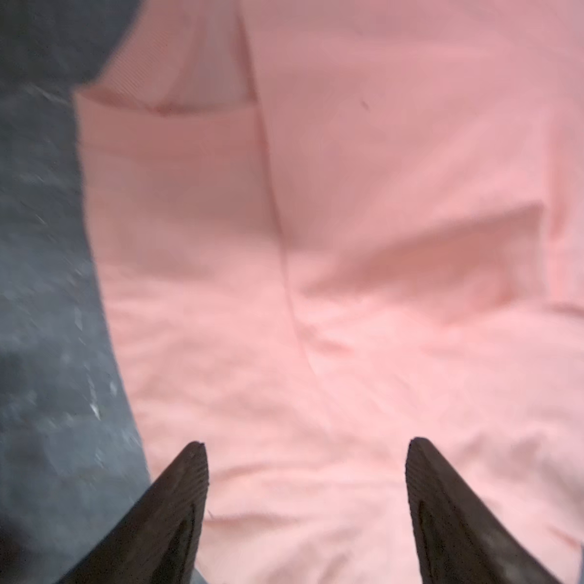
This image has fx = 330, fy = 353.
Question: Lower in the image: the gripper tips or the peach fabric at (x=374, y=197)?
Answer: the gripper tips

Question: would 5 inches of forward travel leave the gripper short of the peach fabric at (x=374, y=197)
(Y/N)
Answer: N

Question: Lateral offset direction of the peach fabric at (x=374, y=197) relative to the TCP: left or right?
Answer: right

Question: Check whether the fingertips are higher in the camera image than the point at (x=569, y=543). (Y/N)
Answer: Y

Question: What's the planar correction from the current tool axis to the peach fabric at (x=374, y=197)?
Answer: right 1.3 inches, up 2.0 inches

